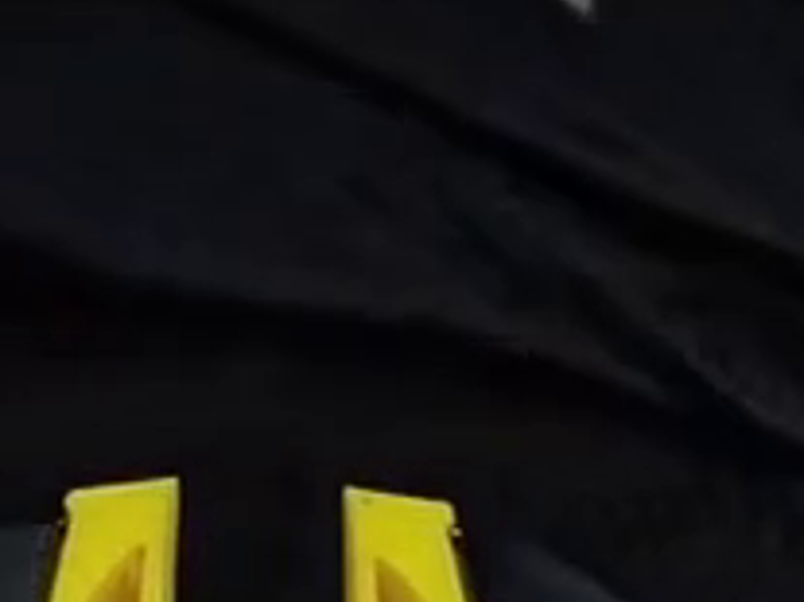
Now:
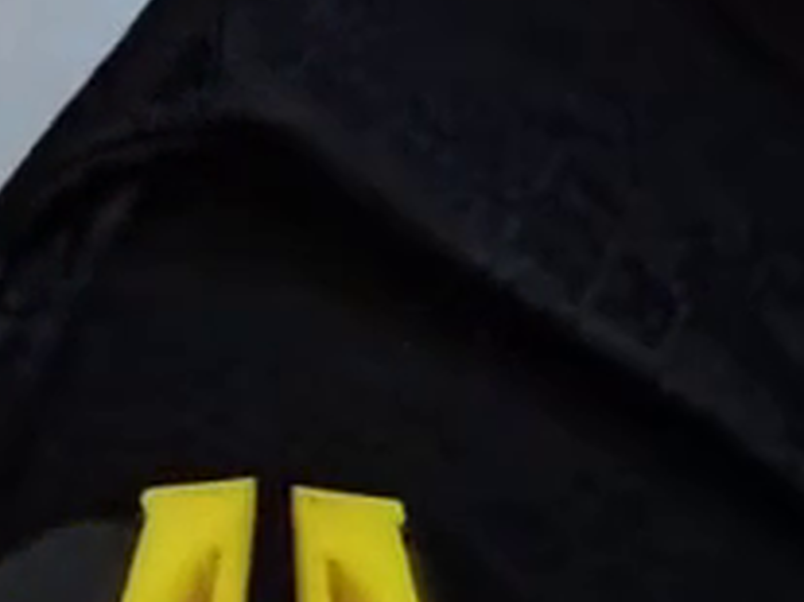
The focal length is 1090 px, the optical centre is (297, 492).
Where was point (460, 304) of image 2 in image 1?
[152, 306]
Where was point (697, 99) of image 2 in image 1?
[315, 4]
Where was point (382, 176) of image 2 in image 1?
[34, 216]
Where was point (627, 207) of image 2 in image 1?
[280, 142]
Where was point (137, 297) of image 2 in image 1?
out of view
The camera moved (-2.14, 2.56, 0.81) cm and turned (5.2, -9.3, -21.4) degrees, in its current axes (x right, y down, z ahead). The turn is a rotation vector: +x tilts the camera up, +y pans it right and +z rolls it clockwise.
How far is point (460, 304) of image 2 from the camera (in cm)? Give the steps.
Match in image 1: (152, 306)
Lens distortion: small
Without the rotation = (152, 306) rotated by (-5.2, 9.3, 21.4) degrees = (385, 398)
Parallax in y = 398 − 304 = 94 px
Pixels from centre = 398 − 492 = -94 px
Depth = (focal length × move down − pixels from centre × move ahead) / parallax = (1090 × 2.56 − (-94) × 0.81) / 94 = (2790.4 − (-76.14)) / 94 = 2866.54 / 94 = 30.5 cm
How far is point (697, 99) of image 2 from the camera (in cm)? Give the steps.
Match in image 1: (315, 4)
Lens distortion: too large to triangulate
Depth by eye ≈ 36.6 cm
